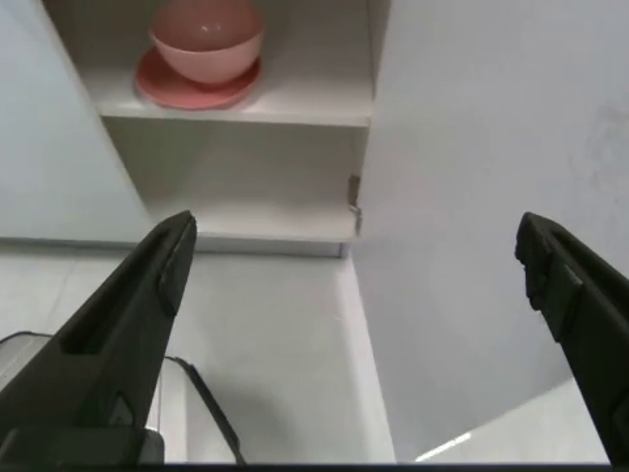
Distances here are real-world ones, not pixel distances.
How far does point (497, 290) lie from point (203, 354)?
65.6 cm

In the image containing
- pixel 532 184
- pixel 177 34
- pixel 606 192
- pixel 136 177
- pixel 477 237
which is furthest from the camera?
pixel 136 177

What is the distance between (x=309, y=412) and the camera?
778 mm

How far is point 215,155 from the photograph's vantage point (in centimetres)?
90.4

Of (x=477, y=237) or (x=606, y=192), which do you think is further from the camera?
(x=477, y=237)

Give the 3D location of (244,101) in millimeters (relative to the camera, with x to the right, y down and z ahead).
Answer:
(-97, -185, 593)

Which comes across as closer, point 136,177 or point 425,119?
point 425,119

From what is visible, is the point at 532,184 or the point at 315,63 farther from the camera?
the point at 315,63

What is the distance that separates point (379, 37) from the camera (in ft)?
1.772

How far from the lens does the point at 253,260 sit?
0.922m

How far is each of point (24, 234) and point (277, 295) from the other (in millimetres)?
496

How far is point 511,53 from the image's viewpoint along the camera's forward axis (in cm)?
25.4

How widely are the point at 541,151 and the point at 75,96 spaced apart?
55.2 cm

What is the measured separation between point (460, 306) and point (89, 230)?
0.707 m

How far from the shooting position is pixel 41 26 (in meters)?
0.474

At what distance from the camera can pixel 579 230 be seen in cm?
21.4

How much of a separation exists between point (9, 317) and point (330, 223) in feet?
2.184

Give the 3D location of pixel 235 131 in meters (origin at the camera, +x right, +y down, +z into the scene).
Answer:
(-0.170, -0.223, 0.926)

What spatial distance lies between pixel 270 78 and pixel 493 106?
0.412 meters

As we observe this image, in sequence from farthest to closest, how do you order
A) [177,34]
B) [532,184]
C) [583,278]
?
[177,34] > [532,184] > [583,278]

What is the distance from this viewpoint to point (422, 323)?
462 mm

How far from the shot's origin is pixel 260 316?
2.834 ft

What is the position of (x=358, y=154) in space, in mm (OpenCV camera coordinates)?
(73, -135, 707)
